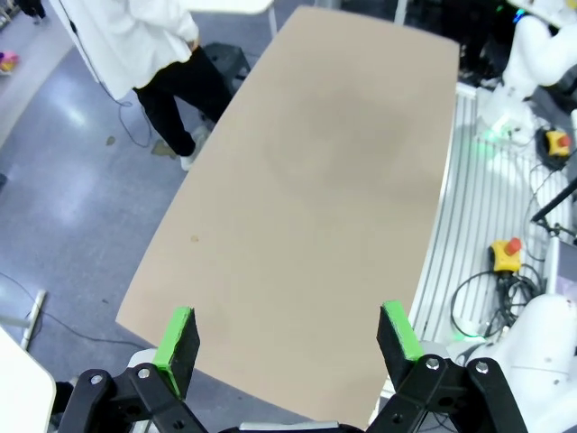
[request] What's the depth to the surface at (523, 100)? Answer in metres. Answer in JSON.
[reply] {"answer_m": 0.798}
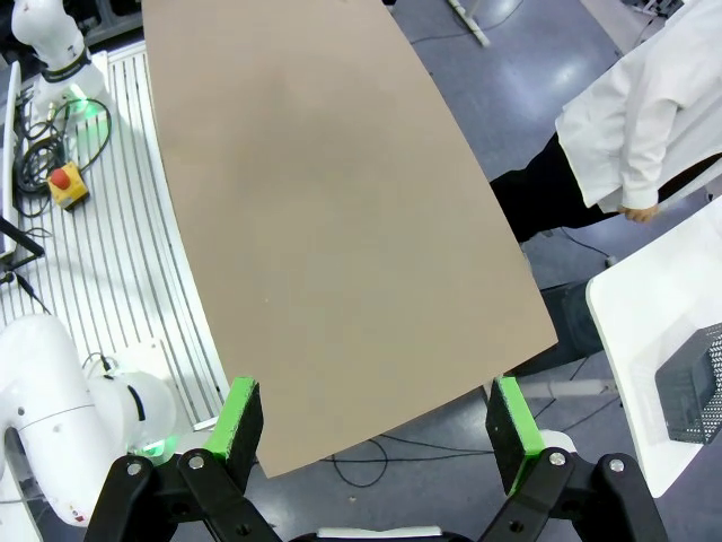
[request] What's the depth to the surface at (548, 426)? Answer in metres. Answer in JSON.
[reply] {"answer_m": 1.639}
